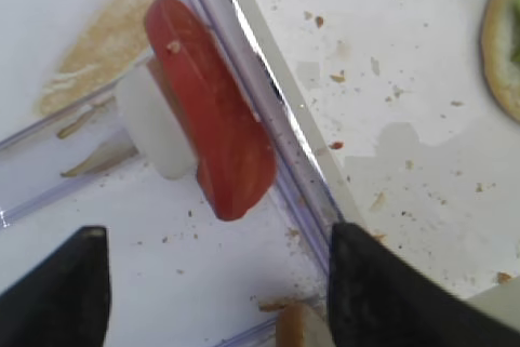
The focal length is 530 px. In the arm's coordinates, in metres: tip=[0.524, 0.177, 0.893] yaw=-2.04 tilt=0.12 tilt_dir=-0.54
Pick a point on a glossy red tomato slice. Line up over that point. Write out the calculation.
Glossy red tomato slice: pixel (232, 146)
Spot straight below the gripper: (216, 174)
Gap right in the picture ≈ 0.006 m
Gap up in the picture ≈ 0.011 m
Picture right, in the arm's axes = (cos(yaw), sin(yaw)) = (cos(-2.04), sin(-2.04)) = (-0.452, -0.892)
Picture up, in the arm's axes = (-sin(yaw), cos(yaw)) = (0.892, -0.452)
Move = gap right × picture right + gap up × picture up = 0.006 × (-0.452, -0.892) + 0.011 × (0.892, -0.452) = (0.007, -0.010) m
New position = tip + move = (0.524, 0.177) + (0.007, -0.010) = (0.531, 0.167) m
Distance to move = √(0.007² + (-0.010)²) = 0.012 m
Lined up before the move (within 0.02 m)? 0.012 < 0.02, so yes
